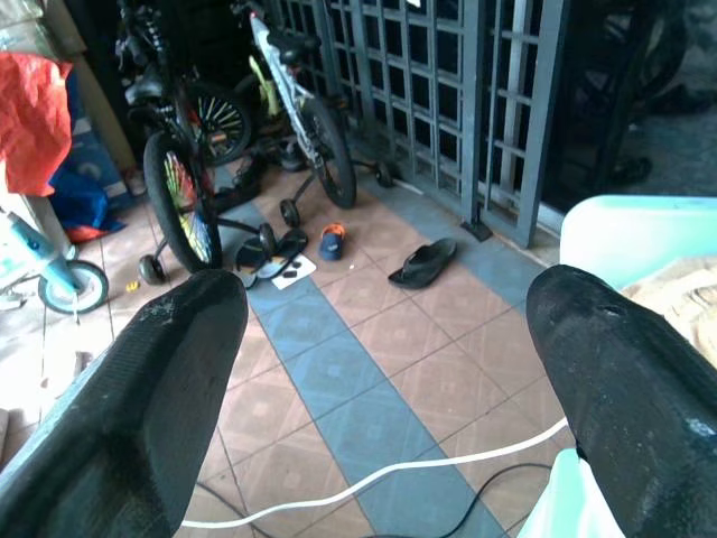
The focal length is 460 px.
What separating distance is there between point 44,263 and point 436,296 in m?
1.067

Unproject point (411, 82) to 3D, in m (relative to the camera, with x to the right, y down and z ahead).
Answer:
(0.143, -0.557, 1.340)

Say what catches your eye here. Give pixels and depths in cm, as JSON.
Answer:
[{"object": "floor", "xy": [370, 335], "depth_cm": 111.2}]

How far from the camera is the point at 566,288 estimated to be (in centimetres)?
8.5

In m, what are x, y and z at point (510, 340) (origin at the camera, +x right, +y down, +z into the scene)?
(0.339, 0.165, 1.042)

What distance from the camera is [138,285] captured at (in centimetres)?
140.1

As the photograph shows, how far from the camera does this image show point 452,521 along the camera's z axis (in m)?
0.796

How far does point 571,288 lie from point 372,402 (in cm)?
94.4

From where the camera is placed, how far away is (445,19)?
3.712 ft

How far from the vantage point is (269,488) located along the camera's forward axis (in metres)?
0.886

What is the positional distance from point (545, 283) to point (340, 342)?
3.419ft

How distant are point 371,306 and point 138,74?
0.990 m

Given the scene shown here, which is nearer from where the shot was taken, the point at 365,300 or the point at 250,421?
the point at 250,421

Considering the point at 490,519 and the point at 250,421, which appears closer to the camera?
the point at 490,519

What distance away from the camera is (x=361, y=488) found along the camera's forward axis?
0.859 metres

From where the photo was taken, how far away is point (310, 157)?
4.809 ft

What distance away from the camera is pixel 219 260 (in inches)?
53.79

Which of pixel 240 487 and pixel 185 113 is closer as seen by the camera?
pixel 240 487
